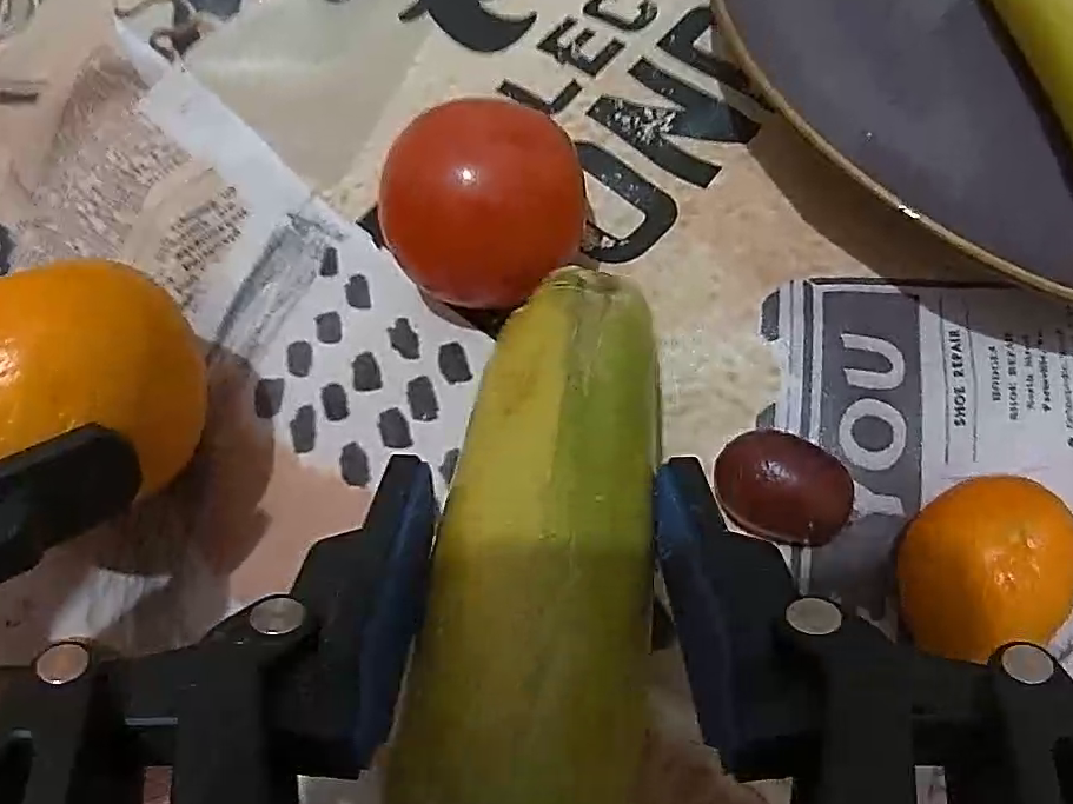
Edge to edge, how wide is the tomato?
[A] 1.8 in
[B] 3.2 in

A

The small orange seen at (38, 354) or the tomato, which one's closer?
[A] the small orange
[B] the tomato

A

